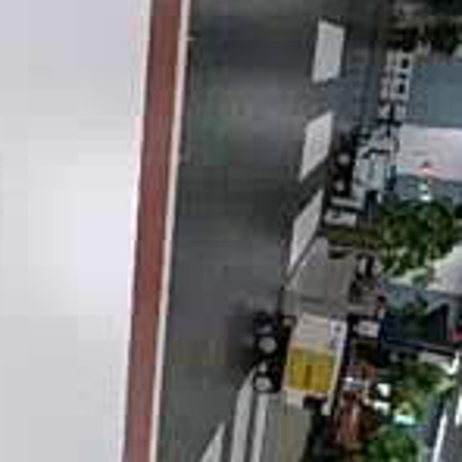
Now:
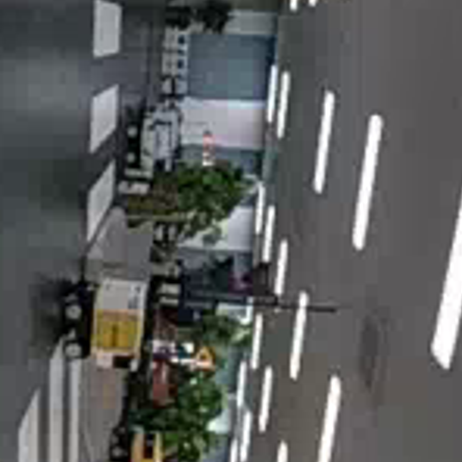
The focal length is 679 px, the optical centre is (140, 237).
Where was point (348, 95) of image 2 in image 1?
out of view
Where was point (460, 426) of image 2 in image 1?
out of view
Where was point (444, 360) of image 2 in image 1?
out of view
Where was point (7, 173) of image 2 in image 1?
[215, 199]
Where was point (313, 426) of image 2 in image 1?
out of view
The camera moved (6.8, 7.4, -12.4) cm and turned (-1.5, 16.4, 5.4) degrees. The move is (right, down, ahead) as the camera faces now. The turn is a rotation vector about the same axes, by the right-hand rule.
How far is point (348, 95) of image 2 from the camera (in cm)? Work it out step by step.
In image 1: out of view, so can't triangulate
Depth ≈ 751.2 cm
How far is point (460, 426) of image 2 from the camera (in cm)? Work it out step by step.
In image 1: out of view, so can't triangulate
Depth ≈ 387.9 cm
